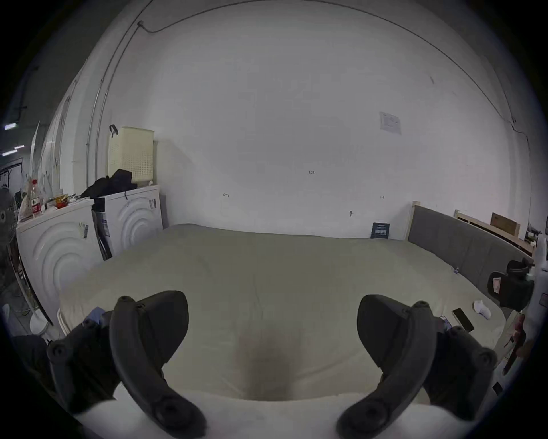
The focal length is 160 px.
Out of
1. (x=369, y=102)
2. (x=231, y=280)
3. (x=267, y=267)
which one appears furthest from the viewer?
(x=369, y=102)

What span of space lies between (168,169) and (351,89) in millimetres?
1678

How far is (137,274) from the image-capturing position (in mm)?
518

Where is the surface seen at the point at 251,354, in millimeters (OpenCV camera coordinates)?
(-56, 332, 308)

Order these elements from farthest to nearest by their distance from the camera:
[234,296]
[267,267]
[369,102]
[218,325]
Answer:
[369,102], [267,267], [234,296], [218,325]

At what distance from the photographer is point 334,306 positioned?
1.570ft

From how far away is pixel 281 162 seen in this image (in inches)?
44.05

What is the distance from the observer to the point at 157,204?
1128 millimetres

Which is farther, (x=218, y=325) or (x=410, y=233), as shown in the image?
(x=410, y=233)

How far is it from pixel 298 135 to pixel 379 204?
32.81 inches

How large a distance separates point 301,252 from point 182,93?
1.635 meters

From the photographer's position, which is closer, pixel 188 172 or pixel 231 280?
pixel 231 280

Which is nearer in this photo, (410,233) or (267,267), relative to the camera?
(267,267)

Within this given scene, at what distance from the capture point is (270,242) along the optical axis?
40.20 inches

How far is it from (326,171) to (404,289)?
91.1 centimetres

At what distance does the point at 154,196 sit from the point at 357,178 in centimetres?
161.0

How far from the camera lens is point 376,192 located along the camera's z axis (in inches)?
43.61

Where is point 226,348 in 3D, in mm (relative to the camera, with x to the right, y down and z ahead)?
(-121, 325, 315)

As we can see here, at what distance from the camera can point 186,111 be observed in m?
1.047

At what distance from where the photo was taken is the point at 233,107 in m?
1.025

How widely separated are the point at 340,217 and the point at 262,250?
67.0 cm

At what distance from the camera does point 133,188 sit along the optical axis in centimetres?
86.6

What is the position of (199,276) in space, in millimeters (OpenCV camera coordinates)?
(-309, 233, 603)
